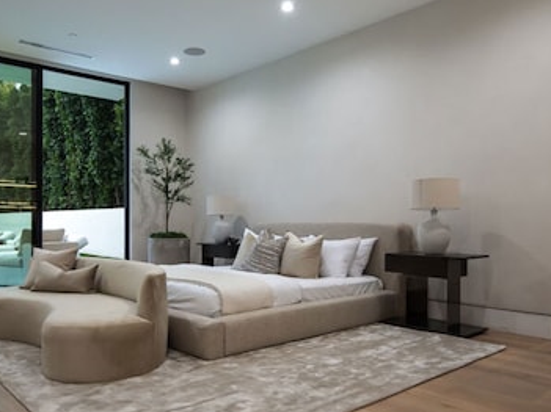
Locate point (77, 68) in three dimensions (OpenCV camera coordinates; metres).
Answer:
(-2.72, -1.88, 6.54)

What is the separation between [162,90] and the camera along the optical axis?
7.44 meters

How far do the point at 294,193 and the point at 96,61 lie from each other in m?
3.10

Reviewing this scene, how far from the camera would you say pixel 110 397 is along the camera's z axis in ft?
7.96

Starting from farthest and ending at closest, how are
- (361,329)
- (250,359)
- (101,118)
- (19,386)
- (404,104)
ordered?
(101,118) > (404,104) > (361,329) > (250,359) > (19,386)

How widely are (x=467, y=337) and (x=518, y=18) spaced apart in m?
2.74

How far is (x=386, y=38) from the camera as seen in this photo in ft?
17.2

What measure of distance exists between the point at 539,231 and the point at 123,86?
566cm

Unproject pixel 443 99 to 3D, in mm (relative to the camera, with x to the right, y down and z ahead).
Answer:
(1580, -1000, 4800)

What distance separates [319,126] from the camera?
230 inches

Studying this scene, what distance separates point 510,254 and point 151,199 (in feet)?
16.1

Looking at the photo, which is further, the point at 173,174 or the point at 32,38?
the point at 173,174

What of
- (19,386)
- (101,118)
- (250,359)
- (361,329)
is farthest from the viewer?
(101,118)

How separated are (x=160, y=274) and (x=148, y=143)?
457 centimetres

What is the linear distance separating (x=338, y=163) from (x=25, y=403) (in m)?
4.12

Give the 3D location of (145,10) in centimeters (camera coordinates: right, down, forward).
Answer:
(-131, -194, 486)

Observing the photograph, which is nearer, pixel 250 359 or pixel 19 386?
pixel 19 386

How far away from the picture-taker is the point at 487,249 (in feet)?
14.5

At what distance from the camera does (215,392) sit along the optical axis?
8.35ft

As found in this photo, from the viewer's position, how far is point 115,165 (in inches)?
274

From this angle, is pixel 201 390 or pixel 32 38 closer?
pixel 201 390

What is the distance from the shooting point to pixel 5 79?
19.7ft

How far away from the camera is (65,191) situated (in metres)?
6.43
